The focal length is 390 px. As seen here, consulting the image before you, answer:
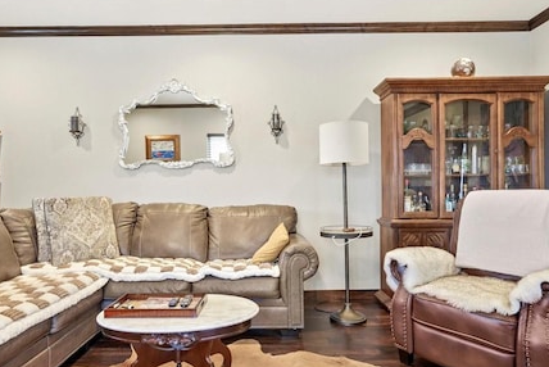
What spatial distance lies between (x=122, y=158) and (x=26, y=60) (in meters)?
1.32

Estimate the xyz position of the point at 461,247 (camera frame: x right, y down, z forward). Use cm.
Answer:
(120, 41, 252)

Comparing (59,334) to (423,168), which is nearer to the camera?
(59,334)

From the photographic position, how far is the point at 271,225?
340cm

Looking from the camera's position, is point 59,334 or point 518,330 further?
point 59,334

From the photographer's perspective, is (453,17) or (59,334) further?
(453,17)

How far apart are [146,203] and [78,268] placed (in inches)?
44.1

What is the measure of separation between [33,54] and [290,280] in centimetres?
325

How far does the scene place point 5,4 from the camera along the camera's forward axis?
3213 millimetres

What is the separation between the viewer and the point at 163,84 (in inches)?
148

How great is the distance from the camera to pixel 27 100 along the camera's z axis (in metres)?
3.70

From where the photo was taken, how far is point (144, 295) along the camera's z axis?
209cm

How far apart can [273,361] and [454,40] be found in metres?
3.40

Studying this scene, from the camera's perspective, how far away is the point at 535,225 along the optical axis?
2.21 meters

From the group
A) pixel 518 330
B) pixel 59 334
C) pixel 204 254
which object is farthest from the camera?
pixel 204 254

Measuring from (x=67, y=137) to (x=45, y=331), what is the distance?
88.3 inches

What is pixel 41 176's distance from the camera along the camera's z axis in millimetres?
3707

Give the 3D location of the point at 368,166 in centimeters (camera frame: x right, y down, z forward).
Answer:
(91, -16, 378)

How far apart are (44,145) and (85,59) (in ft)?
3.04

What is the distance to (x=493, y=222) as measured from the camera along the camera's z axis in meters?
2.42

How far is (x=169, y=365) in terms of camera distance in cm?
225

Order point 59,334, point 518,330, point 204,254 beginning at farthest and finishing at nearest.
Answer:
1. point 204,254
2. point 59,334
3. point 518,330

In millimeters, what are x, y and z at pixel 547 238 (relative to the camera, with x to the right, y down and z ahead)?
(1486, 300, 2149)
